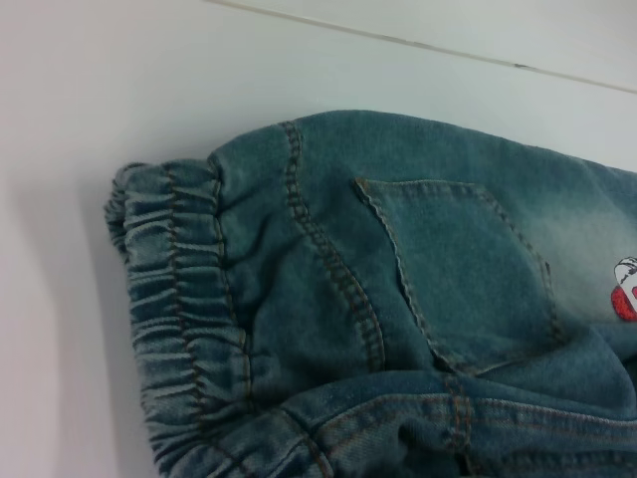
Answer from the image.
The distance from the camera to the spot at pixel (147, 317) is 23 cm.
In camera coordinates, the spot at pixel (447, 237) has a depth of 34 cm.
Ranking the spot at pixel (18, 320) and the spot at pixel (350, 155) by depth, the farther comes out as the spot at pixel (350, 155).
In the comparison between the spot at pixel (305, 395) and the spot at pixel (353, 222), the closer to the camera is the spot at pixel (305, 395).
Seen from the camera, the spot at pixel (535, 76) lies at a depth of 50 cm.
